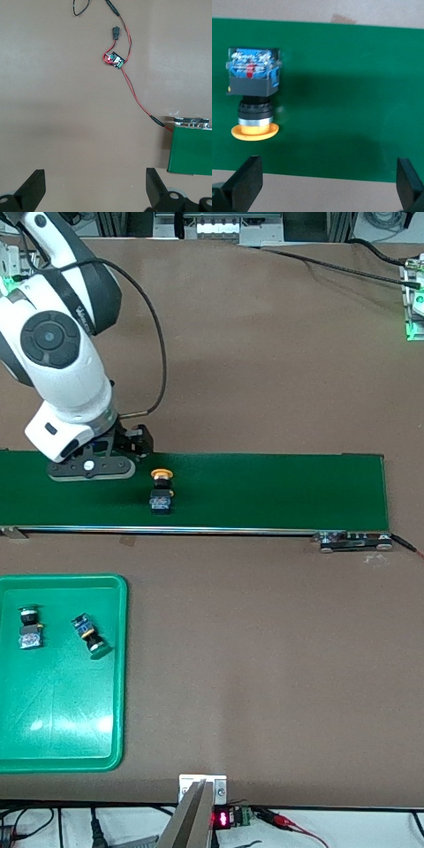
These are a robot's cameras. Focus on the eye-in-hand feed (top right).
- jaw alignment to the button at (253, 92): left: 67 mm; up: 45 mm
- the button at (253, 92) distance along gripper axis: 34 mm
